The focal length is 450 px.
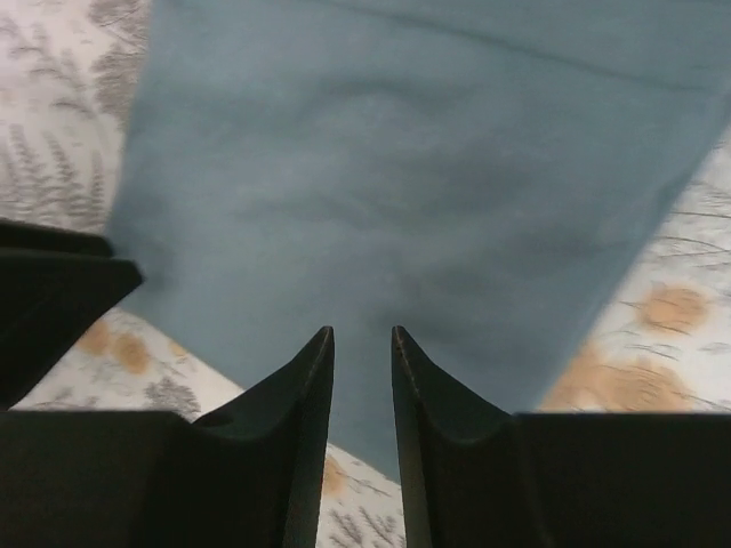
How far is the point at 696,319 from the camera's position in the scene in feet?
0.569

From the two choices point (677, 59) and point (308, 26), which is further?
point (308, 26)

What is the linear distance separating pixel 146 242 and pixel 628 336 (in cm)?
25.9

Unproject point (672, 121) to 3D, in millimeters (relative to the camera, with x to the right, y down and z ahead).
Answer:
(113, -58, 163)

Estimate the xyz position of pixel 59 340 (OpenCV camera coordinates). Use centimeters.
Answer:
(-12.8, 2.6, 18.6)

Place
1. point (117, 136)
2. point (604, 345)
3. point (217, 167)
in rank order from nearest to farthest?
point (604, 345) < point (217, 167) < point (117, 136)

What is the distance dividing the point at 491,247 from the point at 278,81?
0.129 meters

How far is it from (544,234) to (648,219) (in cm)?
3.8

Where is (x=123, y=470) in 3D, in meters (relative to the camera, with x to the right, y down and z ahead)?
(-0.017, 0.014, 0.032)

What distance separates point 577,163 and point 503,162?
0.094 feet

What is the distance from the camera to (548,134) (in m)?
0.179

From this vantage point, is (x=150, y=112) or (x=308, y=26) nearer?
(x=308, y=26)

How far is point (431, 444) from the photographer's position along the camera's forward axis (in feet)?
0.207

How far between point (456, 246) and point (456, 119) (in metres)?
0.054

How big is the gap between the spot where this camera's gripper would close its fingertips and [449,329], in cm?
7.3

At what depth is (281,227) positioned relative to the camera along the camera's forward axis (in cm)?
23.2

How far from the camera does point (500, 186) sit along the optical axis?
0.189 m

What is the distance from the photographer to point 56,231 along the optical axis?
209 millimetres

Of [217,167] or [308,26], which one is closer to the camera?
[308,26]

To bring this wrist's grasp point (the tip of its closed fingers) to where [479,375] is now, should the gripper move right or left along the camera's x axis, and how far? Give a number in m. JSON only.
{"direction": "right", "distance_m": 0.054}

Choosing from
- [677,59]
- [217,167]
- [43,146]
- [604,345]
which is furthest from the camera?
[43,146]

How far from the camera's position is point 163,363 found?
0.285 meters

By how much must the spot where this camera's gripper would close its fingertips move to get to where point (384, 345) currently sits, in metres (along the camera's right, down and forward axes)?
(0.011, 0.014, 0.075)

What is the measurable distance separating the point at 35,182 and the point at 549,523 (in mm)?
360

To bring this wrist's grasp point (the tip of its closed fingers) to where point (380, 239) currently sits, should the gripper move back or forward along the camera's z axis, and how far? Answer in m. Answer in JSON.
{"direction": "forward", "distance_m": 0.064}

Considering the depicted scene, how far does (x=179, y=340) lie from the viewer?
0.903 feet

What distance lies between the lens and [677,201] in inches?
6.61
